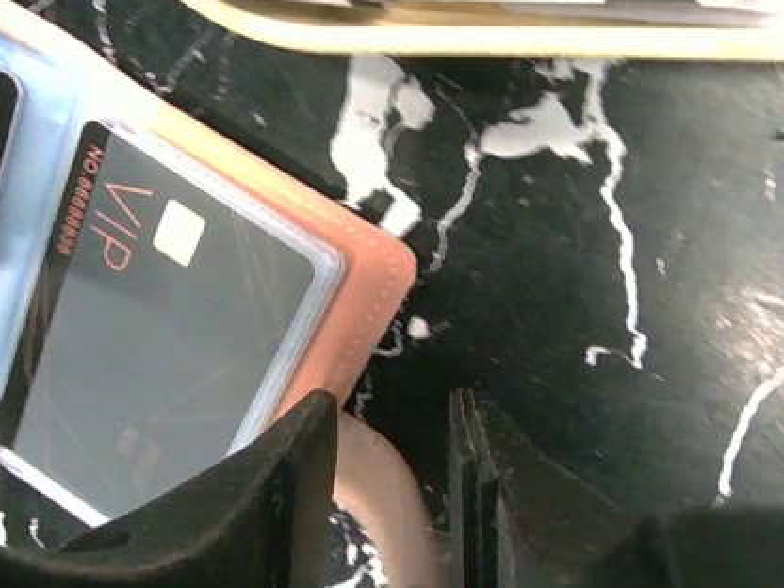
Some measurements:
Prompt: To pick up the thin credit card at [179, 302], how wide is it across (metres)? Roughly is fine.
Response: My estimate is 0.06 metres.

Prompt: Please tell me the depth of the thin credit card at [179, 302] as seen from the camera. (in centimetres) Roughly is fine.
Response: Its depth is about 15 centimetres.

